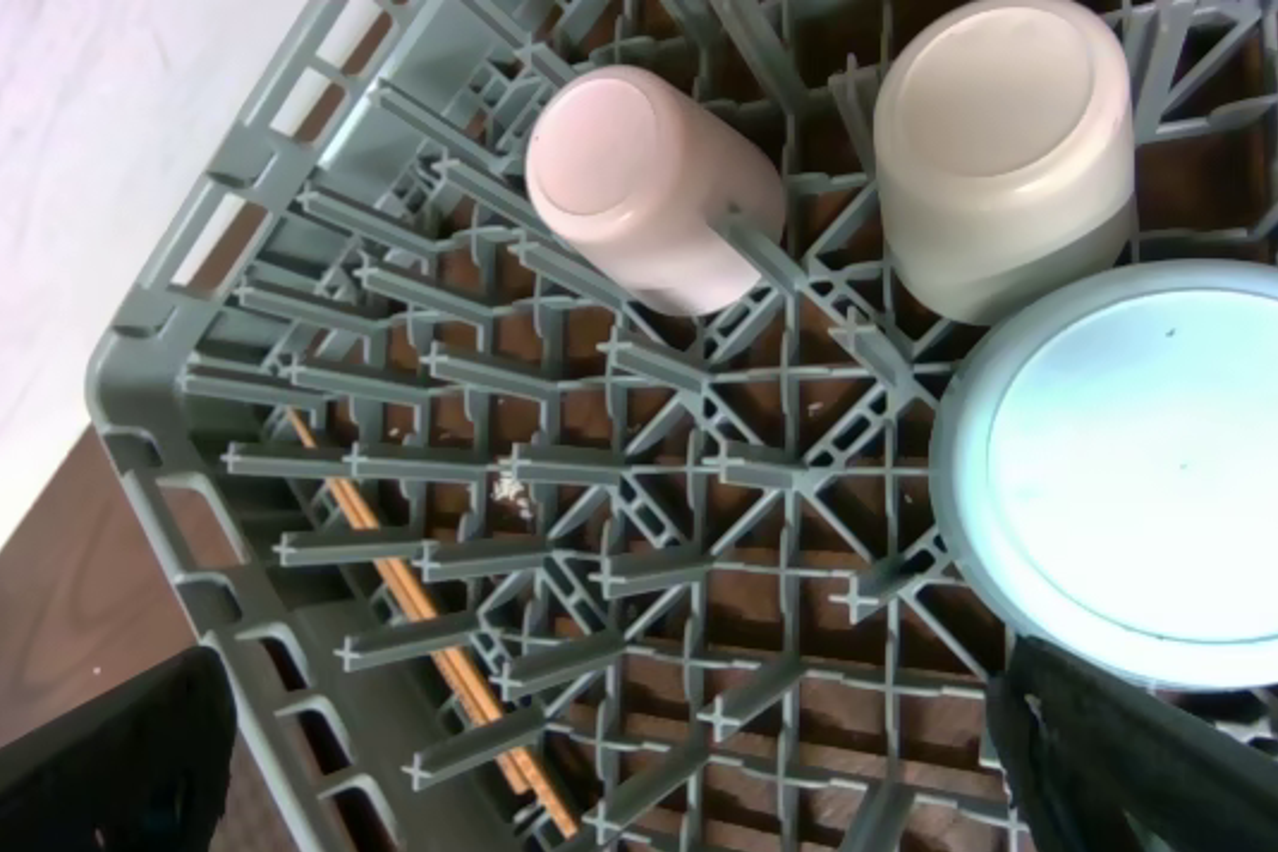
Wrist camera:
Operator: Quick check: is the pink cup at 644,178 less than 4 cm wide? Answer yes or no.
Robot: No.
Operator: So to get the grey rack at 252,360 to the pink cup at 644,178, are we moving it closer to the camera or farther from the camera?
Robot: closer
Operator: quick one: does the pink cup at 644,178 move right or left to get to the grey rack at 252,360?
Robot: left
